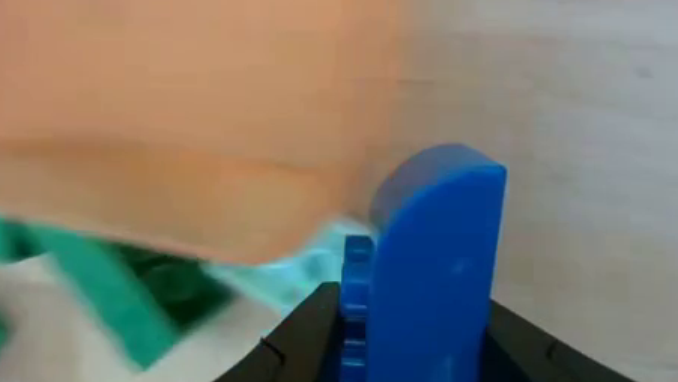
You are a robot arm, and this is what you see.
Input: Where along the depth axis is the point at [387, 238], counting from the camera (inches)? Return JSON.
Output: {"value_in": 3.0}
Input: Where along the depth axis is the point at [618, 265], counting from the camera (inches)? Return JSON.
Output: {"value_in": 5.0}
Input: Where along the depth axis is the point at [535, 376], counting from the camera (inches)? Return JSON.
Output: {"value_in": 2.4}
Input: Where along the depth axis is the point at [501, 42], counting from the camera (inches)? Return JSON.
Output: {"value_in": 5.0}
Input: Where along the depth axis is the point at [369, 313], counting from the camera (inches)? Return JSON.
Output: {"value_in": 3.1}
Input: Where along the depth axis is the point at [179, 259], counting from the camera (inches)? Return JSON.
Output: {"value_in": 6.0}
